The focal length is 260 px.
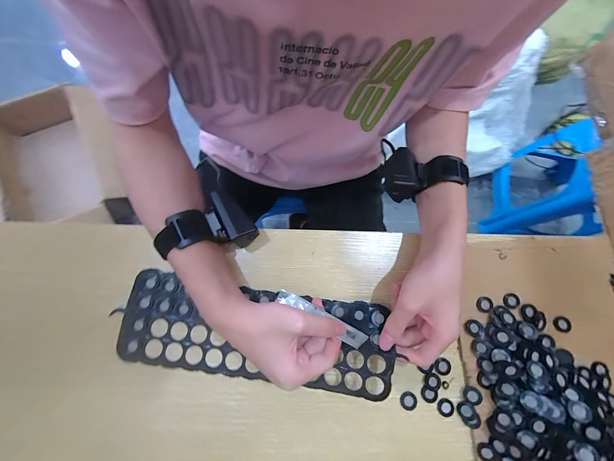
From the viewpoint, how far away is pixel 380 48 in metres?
0.227

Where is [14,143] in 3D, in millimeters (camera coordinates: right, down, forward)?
(-1076, -319, 957)

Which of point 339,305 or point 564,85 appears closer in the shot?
point 339,305

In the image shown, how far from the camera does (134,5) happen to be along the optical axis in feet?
0.655

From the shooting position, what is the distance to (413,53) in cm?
24.1

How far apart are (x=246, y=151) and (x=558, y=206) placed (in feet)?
3.209

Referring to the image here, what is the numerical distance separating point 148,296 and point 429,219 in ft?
1.100

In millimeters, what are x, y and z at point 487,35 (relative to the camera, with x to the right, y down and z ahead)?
(155, -167, 224)

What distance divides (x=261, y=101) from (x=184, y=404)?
13.71 inches

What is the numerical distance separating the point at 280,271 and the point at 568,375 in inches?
13.47

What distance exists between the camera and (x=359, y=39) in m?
0.217

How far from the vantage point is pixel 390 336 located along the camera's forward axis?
280 millimetres

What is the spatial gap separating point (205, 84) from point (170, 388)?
33.4cm

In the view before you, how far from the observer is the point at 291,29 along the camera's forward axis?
8.01 inches

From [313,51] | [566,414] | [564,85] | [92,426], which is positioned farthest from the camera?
[564,85]

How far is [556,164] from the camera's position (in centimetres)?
116.4

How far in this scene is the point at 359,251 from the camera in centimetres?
33.2

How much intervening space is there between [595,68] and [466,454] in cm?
54.0

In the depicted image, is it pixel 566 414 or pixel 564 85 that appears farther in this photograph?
pixel 564 85

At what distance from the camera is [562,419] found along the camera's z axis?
263mm

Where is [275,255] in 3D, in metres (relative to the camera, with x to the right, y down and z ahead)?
(-0.039, 0.031, 0.322)

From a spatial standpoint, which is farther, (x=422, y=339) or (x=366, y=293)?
(x=366, y=293)

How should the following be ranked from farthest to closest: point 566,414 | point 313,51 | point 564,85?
1. point 564,85
2. point 566,414
3. point 313,51
